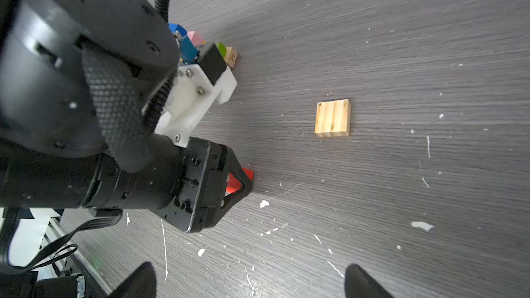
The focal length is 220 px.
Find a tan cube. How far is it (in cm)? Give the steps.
Location: (333, 111)
Edges: (332, 101), (332, 136)
Apparent size = 136 - 101 = 35 px
Physical size ≈ 3.2 cm
Depth = focal length · physical size / apparent size = 220 · 3.2 / 35 = 20.1 cm
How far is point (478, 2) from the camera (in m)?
0.171
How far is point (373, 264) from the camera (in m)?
0.169
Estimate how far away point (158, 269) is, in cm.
32.0
